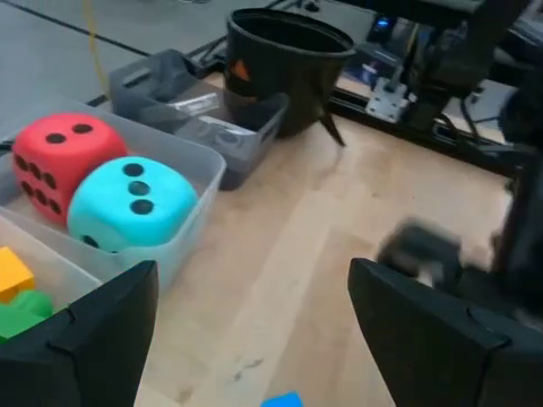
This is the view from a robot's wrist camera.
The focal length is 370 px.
the yellow brick @ <0, 277> in-plane fingertip correction: 6.1 in left, 2.8 in down
fingertips → the red die @ <68, 143>: 10.2 in
fingertip-to-teal die @ <136, 198> distance: 7.2 in
